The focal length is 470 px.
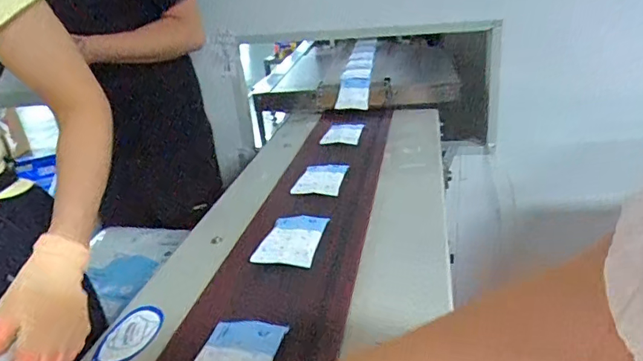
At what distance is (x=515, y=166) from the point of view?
1.400 m

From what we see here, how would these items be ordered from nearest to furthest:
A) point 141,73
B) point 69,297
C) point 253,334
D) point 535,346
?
point 535,346
point 69,297
point 253,334
point 141,73

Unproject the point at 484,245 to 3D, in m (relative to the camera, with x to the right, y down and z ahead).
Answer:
(0.590, 0.235, 1.683)

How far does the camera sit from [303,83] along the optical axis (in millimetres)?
2125

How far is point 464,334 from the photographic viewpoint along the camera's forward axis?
0.267 meters

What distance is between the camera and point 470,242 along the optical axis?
5.455 feet

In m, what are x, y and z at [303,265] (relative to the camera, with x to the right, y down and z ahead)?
(-0.025, 0.120, 0.654)

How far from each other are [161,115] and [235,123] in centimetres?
21.8

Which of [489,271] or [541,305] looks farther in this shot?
[489,271]

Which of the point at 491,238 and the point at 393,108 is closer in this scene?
the point at 393,108

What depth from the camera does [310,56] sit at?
1.867 m

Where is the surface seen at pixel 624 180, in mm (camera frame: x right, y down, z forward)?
(960, -1, 1477)

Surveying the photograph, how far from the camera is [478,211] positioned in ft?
4.984

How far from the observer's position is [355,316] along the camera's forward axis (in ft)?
4.557

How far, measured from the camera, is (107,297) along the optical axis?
0.976 metres

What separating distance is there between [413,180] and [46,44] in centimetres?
112.3

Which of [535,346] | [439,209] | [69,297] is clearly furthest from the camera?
[439,209]

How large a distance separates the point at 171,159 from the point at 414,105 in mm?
737

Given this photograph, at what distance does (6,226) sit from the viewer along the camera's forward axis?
579 mm

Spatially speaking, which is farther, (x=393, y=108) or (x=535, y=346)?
(x=393, y=108)

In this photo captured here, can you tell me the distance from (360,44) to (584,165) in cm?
78.2

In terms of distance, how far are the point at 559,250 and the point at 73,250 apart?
168.3cm

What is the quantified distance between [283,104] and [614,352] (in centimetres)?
115.1
